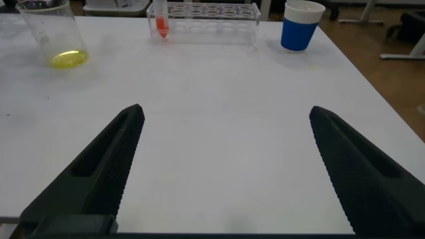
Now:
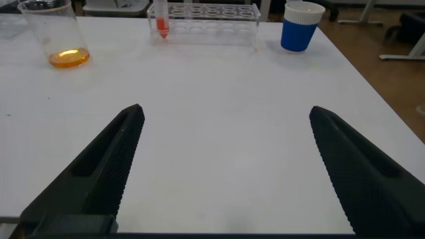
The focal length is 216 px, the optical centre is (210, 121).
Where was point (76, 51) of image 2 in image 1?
[75, 51]
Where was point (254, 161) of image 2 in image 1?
[254, 161]
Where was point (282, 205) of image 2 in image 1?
[282, 205]
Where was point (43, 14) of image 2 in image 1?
[41, 14]
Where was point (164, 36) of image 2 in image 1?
[164, 36]
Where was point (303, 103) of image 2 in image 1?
[303, 103]
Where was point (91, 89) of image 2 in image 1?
[91, 89]
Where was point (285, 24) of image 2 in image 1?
[285, 23]
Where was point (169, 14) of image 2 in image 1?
[169, 13]
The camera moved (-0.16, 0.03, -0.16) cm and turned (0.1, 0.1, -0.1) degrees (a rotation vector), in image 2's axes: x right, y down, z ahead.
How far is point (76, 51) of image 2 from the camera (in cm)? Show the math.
In image 1: (75, 51)
Lens distortion: small
Without the rotation = (75, 51) rotated by (-0.1, -0.1, 0.1) degrees = (75, 51)
Disparity in x = 75 - 76 = -1 px, too small to triangulate
Depth by eye: about 41.9 cm
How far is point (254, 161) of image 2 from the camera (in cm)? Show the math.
In image 1: (254, 161)
Lens distortion: small
Without the rotation = (254, 161) rotated by (-0.1, -0.1, 0.1) degrees = (254, 161)
Disparity in x = 254 - 254 = 0 px, too small to triangulate
Depth by eye: about 27.4 cm
